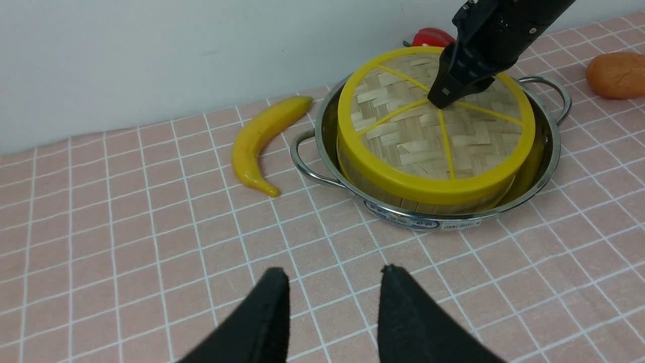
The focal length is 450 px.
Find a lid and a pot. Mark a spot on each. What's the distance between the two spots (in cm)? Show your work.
Lid: pixel (433, 153), depth ≈ 47.6 cm
Pot: pixel (410, 220), depth ≈ 47.2 cm
Difference across the image ≈ 7.4 cm
Depth difference = 47.6 − 47.2 = 0.4 cm
Distance = √(difference across the image² + depth difference²) = √(7.4² + 0.4²) = 7.4 cm
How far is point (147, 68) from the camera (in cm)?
60.4
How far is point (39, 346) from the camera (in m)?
0.45
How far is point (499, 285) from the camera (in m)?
0.47
